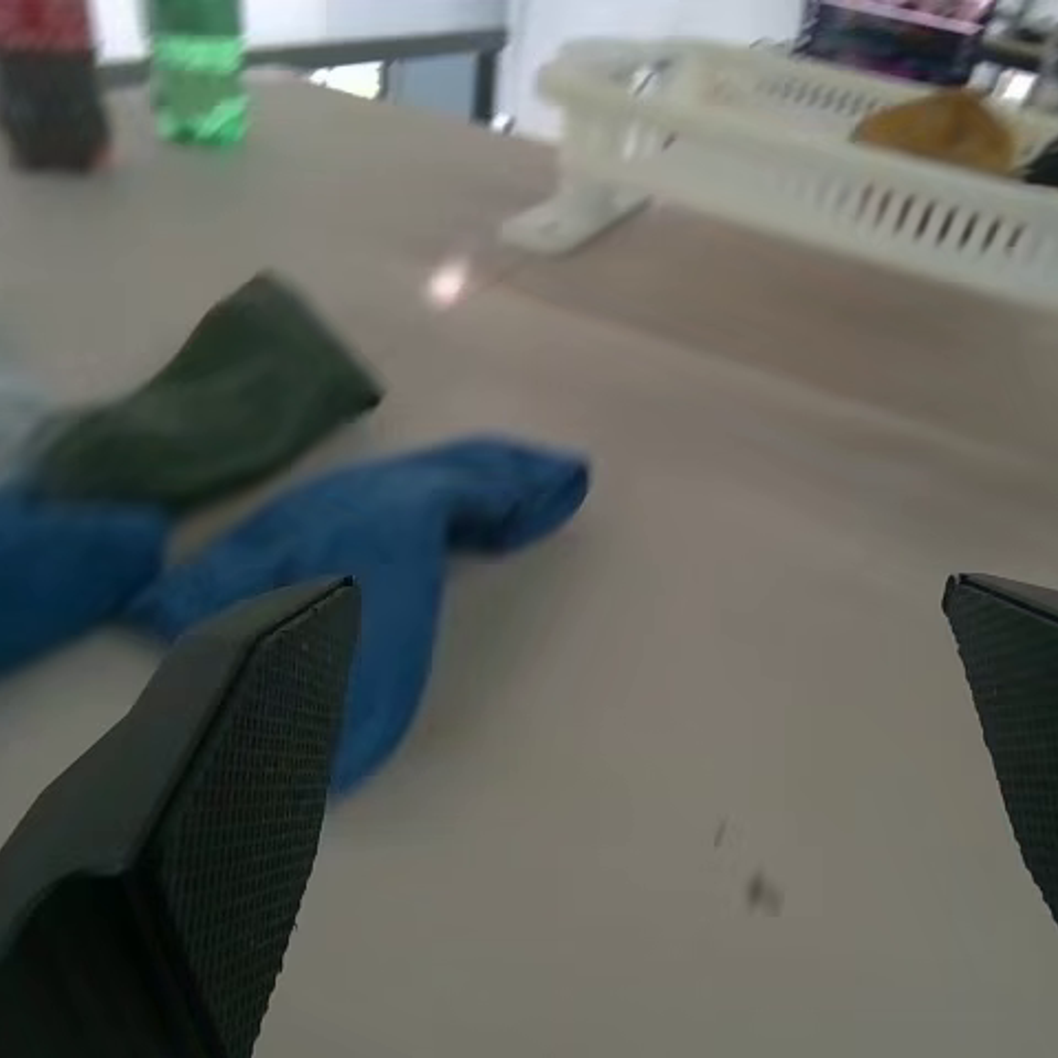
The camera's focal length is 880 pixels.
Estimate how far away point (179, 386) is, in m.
0.295
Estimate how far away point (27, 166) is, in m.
0.495
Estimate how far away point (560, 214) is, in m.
0.527
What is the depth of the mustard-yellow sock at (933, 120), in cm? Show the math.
Actual size ≈ 6.5 cm
Opposite edges: (878, 108), (1015, 139)
Apparent size = sqrt((1015 - 878)^2 + (139 - 108)^2) = 140 px
Distance from the camera = focal length * actual size / apparent size = 880 * 6.5 / 140 = 40.9 cm
